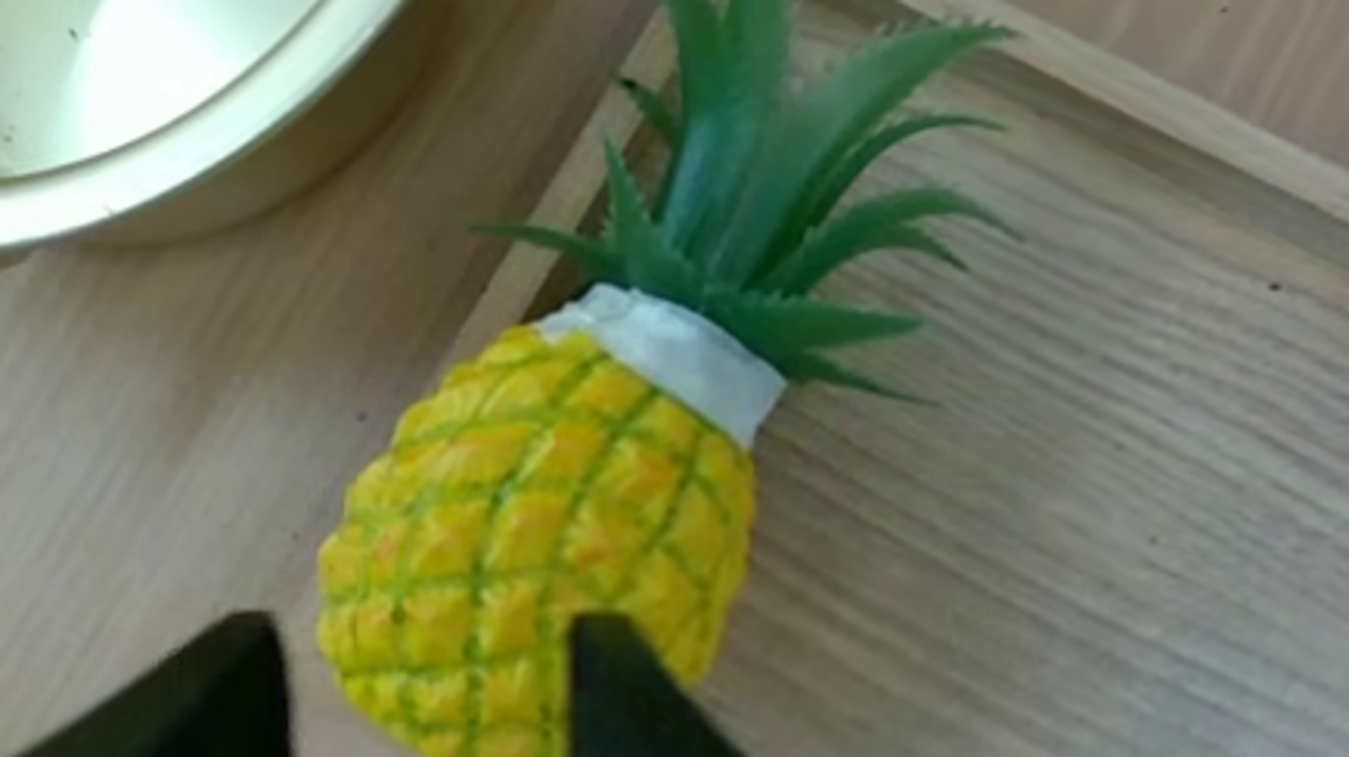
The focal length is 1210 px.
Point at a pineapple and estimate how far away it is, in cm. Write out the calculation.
Location: (572, 479)
Edges: (399, 738), (894, 32)
Apparent size = √((894 − 399)² + (738 − 32)²) = 862 px
Physical size ≈ 12.1 cm
Distance = focal length × physical size ÷ apparent size = 1210 × 12.1 ÷ 862 = 17.0 cm
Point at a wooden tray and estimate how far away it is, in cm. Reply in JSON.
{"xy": [1152, 637], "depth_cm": 19.9}
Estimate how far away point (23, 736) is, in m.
0.226
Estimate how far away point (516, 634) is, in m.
0.155
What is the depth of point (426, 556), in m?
0.158
